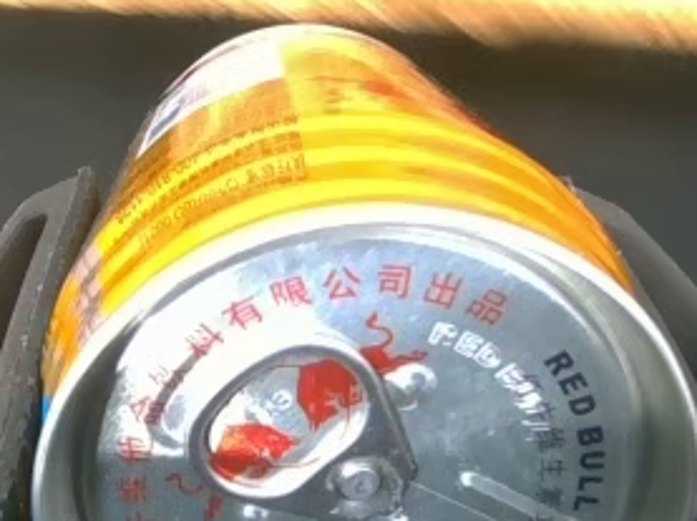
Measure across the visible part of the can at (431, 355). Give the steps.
Actual span ≈ 6.4 cm
Edge pixels: (46, 348), (678, 361)
Apparent span = sqrt((678 - 46)^2 + (361 - 348)^2) = 632 px
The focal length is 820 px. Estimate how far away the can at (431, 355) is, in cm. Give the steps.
Depth = focal length * actual span / apparent span = 820 * 6.4 / 632 = 8.3 cm
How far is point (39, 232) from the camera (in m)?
0.118
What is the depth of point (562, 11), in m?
0.199
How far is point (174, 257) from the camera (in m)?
0.078
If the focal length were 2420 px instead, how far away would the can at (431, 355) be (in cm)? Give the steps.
Depth = focal length * actual span / apparent span = 2420 * 6.4 / 632 = 24.5 cm
